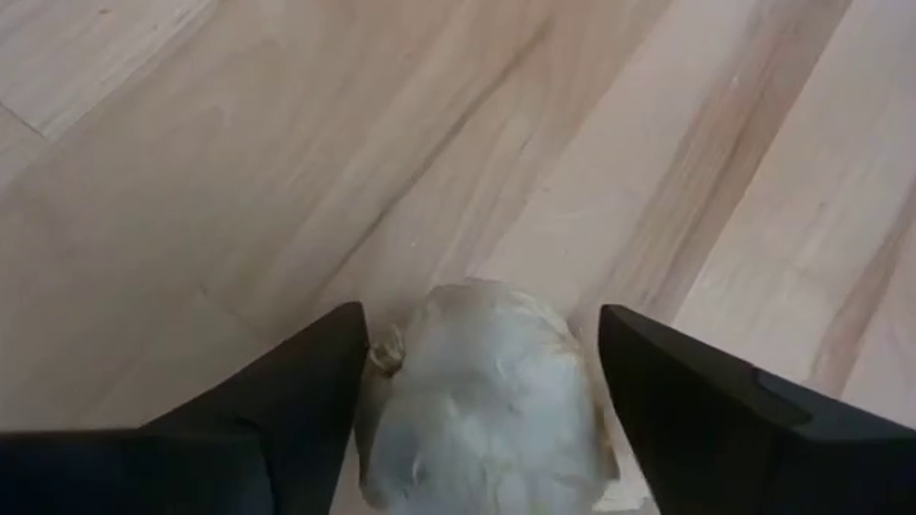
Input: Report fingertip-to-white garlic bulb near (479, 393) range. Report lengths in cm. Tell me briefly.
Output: Something like 3.7 cm.
